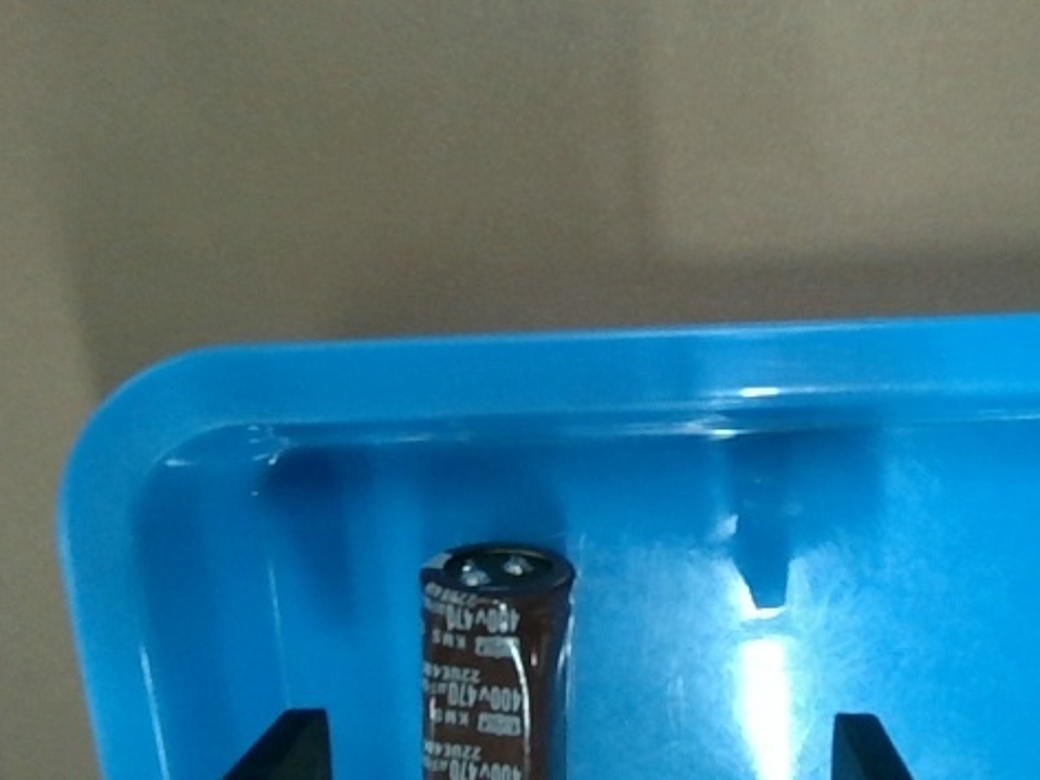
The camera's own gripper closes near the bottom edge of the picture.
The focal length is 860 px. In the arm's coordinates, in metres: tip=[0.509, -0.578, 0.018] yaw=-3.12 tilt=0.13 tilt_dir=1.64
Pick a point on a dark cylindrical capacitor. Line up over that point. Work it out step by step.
Dark cylindrical capacitor: pixel (492, 708)
Going straight down, the gripper lands at: (587, 694)
Error right in the picture ≈ -0.016 m
Error up in the picture ≈ 0.013 m
Picture right, in the arm's axes = (cos(yaw), sin(yaw)) = (cos(-3.12), sin(-3.12)) = (-1.000, -0.022)
Picture up, in the arm's axes = (-sin(yaw), cos(yaw)) = (0.022, -1.000)
Move = error right · picture right + error up · picture up = -0.016 · (-1.000, -0.022) + 0.013 · (0.022, -1.000) = (0.016, -0.013) m
New position = tip + move = (0.509, -0.578) + (0.016, -0.013) = (0.525, -0.591) m
Distance to move = √(0.016² + (-0.013)²) = 0.021 m
Already lined up (within 0.02 m)? 0.021 ≥ 0.02, so no
